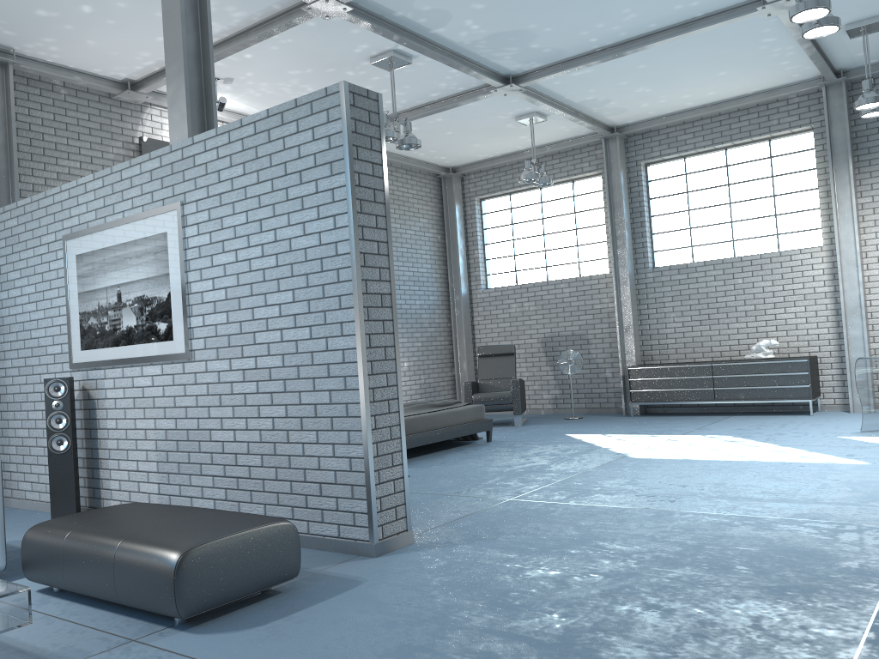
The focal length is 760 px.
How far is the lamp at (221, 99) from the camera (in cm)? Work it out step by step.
Opposite edges: (219, 77), (221, 112)
Real size ≈ 35.4 cm
Apparent size = √((221 − 219)² + (112 − 77)²) = 35 px
Distance = focal length × real size / apparent size = 760 × 35.4 / 35 = 768.7 cm
